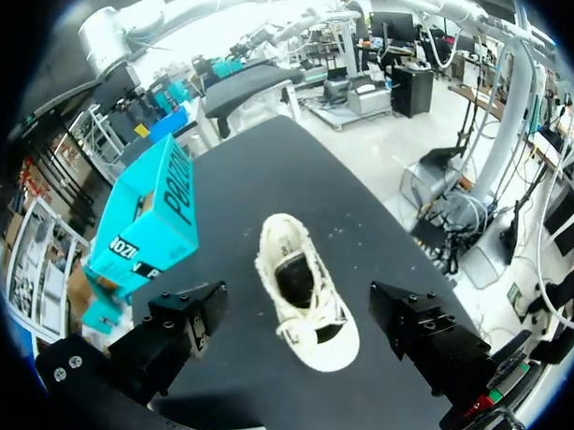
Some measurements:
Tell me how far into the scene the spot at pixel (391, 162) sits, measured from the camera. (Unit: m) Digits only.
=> 1.36
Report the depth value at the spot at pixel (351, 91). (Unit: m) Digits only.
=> 1.60
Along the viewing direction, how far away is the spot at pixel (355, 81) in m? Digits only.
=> 1.52
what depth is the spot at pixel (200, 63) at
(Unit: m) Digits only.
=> 3.38
